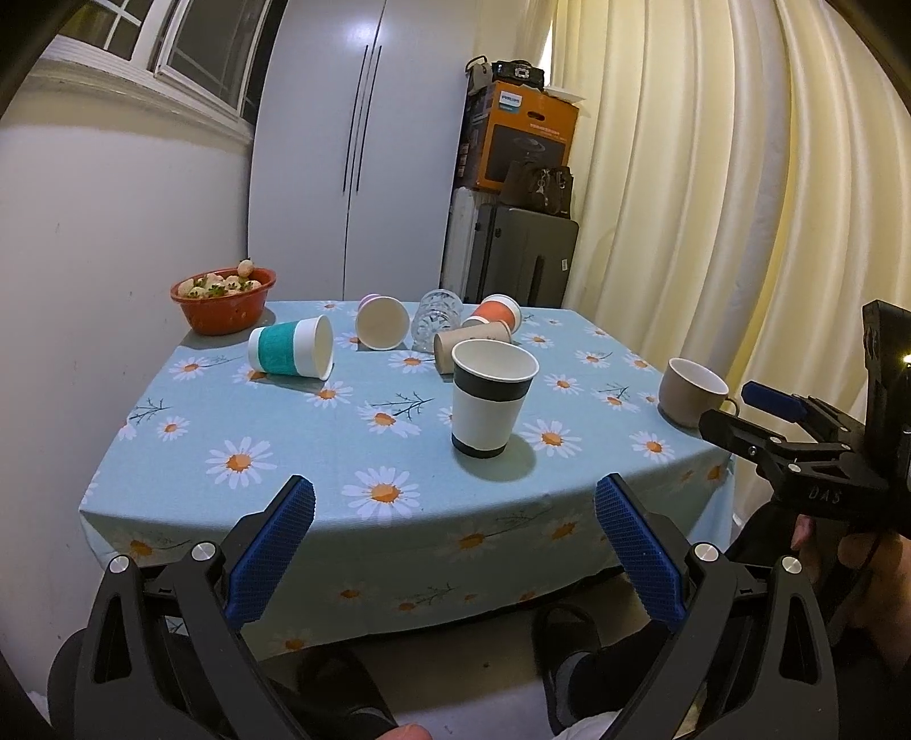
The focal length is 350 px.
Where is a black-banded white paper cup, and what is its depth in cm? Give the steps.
Position in the image: (485, 422)
Edge pixels: (494, 456), (495, 340)
Size in pixels = √((495 - 494)² + (456 - 340)²) = 116 px
True size ≈ 10.8 cm
Depth = focal length · true size / size in pixels = 350 · 10.8 / 116 = 32.6 cm
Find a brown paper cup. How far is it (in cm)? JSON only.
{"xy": [495, 330], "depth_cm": 44.0}
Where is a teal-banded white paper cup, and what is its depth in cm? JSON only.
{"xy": [295, 348], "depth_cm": 35.3}
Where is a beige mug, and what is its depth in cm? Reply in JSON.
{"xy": [690, 389], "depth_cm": 38.1}
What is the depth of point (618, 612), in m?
0.552
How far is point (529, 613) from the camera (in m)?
0.557
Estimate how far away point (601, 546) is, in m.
0.390
